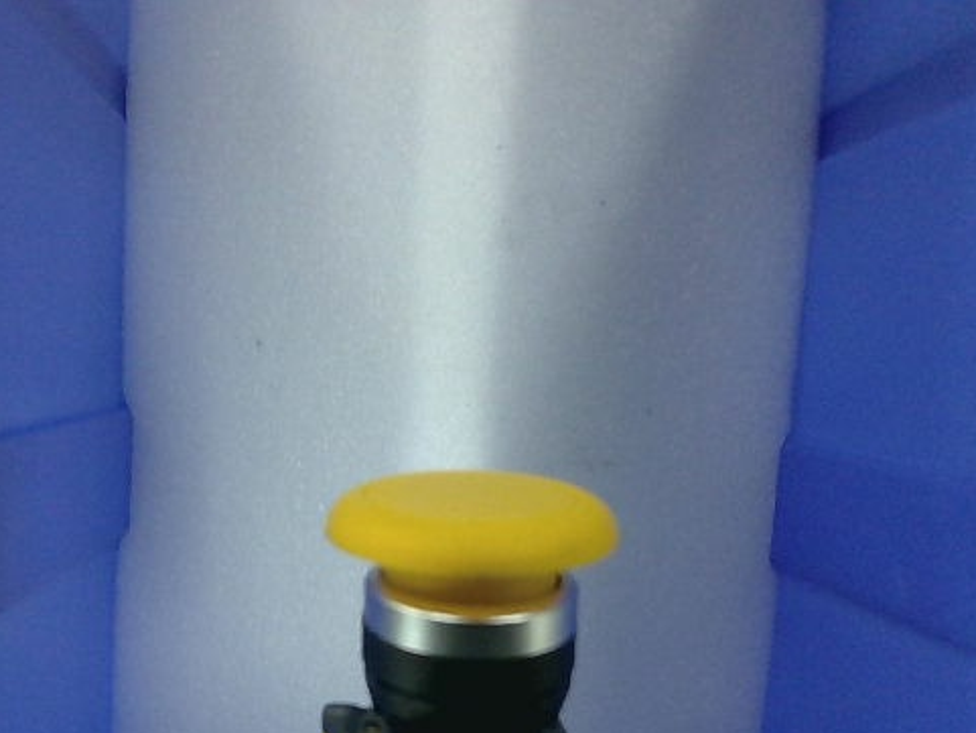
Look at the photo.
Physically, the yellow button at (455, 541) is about 4.1 cm in length.
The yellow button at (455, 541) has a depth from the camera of 12.7 cm.
